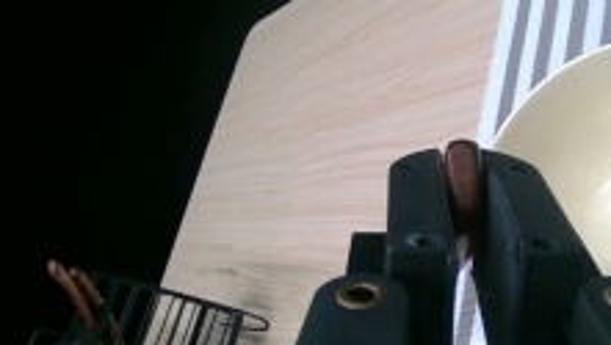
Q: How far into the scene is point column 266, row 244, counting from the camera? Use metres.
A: Somewhere near 0.564 m.
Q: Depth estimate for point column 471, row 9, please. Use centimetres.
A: Looks like 42.1 cm.
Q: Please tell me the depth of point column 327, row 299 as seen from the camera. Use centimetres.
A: About 7.1 cm.
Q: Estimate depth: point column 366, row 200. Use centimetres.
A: 45.0 cm, roughly.
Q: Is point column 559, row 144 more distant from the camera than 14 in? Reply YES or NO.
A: NO
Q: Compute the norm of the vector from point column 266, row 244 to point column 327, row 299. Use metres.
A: Just about 0.497 m.
